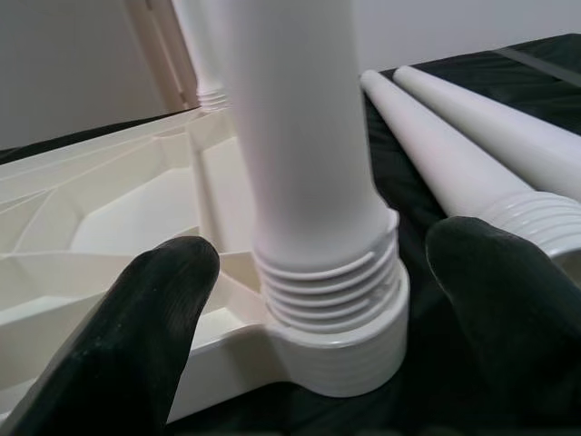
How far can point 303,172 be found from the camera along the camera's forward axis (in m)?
0.099

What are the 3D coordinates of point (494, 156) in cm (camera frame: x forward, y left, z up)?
(25.4, -14.1, 3.9)

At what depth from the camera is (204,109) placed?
0.370 meters

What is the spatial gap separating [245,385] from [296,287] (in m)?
0.056

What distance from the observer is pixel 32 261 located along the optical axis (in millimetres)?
203

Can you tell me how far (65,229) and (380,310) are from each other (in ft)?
0.855

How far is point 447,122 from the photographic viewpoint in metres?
0.314

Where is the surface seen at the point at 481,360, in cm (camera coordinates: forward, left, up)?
(8.0, -4.2, -3.2)

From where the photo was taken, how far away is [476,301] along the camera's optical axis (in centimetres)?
7.8

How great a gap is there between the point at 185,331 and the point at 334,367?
2.64 inches

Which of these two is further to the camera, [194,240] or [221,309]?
[221,309]

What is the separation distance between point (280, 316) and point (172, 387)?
0.063 metres

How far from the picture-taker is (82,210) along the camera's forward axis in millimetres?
303

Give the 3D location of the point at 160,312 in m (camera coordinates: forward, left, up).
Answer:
(0.067, 0.024, -0.018)

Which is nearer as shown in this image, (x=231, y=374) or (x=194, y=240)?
(x=194, y=240)

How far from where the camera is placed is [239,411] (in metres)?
0.141

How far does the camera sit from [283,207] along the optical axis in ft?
0.353

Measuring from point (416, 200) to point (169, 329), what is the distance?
8.26 inches

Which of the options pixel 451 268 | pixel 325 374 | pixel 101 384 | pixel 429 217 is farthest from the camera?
pixel 429 217

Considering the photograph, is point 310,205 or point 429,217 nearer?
point 310,205

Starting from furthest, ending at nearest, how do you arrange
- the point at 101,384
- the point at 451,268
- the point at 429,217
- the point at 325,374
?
the point at 429,217, the point at 325,374, the point at 451,268, the point at 101,384

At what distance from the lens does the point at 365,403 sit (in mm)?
133

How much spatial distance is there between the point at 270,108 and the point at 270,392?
4.38 inches
